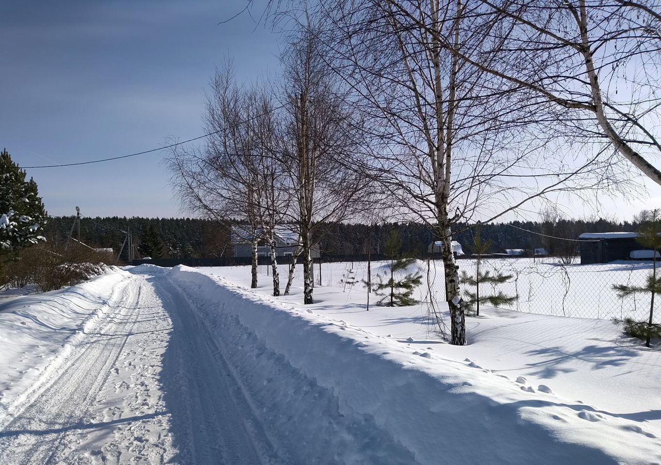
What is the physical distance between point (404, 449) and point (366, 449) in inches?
15.3

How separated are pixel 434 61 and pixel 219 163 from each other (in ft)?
32.1

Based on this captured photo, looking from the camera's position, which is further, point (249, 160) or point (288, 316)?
point (249, 160)

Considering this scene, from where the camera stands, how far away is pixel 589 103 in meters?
3.44

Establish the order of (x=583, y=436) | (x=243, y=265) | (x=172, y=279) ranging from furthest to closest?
(x=243, y=265) > (x=172, y=279) > (x=583, y=436)

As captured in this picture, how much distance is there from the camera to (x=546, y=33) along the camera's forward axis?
10.3 ft

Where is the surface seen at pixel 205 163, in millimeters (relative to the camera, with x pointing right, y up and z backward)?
(-4593, 2558, -14070)

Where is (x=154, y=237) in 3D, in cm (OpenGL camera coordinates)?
(-3367, -94, -7294)

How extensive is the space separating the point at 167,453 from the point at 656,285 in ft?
30.2

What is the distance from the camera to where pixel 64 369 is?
245 inches

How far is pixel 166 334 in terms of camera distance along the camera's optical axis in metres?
8.70

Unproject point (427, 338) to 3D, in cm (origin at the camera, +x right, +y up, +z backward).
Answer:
(203, -221, -795)

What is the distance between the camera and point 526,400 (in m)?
2.96

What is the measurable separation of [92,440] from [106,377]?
220 cm

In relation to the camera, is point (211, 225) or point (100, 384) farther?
point (211, 225)

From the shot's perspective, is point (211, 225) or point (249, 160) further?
point (211, 225)

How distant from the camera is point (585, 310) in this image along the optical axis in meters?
12.9

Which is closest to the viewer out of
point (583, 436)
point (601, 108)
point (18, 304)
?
point (583, 436)

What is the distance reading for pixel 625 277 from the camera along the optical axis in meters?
19.5

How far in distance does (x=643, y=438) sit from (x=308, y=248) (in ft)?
34.6

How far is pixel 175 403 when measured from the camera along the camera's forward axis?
4738 millimetres

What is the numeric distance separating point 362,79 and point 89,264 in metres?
24.2

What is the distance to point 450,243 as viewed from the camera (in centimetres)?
727
